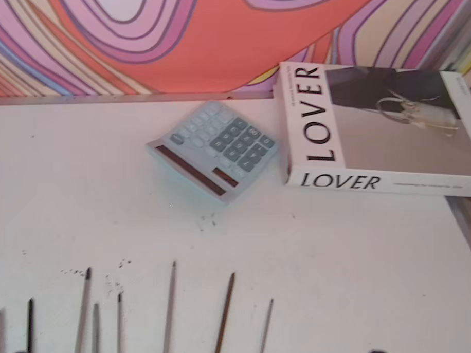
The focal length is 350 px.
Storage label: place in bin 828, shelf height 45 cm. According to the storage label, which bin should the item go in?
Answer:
The item should go in bin 828.
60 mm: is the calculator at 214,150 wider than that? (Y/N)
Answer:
Y
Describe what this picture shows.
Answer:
A pale blue calculator and a thick book with LOVER on it sit on a white surface, with several thin sticks along the bottom and a colourful swirly backdrop behind.
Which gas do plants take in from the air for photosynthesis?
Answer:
Plants take in carbon dioxide for photosynthesis.
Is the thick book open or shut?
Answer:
Shut, lying flat
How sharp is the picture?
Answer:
Somewhat soft and blurry
